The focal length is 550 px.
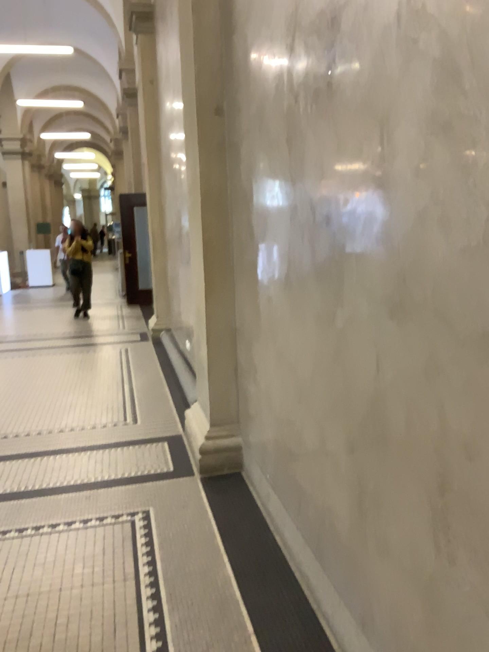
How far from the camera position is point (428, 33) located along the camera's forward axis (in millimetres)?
1172

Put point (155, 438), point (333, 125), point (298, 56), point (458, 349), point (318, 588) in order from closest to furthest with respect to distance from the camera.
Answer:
point (458, 349) → point (333, 125) → point (298, 56) → point (318, 588) → point (155, 438)

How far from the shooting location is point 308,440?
85.0 inches

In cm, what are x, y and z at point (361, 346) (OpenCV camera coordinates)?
(34, 7, 161)

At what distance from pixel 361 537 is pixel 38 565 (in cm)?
160

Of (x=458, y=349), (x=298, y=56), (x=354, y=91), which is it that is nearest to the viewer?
(x=458, y=349)

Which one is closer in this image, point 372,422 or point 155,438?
point 372,422

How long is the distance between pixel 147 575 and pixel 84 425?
2.07 m

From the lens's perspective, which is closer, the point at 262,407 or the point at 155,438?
the point at 262,407

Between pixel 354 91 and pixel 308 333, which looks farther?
pixel 308 333

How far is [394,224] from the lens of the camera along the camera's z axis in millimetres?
1370

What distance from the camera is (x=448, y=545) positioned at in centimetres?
124

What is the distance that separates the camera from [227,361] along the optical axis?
3320 millimetres

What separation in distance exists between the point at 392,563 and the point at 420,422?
463 mm

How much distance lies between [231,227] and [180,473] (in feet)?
5.09

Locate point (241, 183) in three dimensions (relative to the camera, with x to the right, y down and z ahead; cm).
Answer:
(-2, -73, 285)

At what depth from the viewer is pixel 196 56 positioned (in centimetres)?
327

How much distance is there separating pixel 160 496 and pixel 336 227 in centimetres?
206

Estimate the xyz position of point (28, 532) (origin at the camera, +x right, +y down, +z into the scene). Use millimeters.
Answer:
(-1109, 1061, 2789)

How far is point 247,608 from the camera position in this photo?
7.19 ft

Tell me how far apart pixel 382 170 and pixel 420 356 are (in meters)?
0.49

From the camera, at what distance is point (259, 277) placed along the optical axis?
8.74 ft

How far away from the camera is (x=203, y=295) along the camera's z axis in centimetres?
341
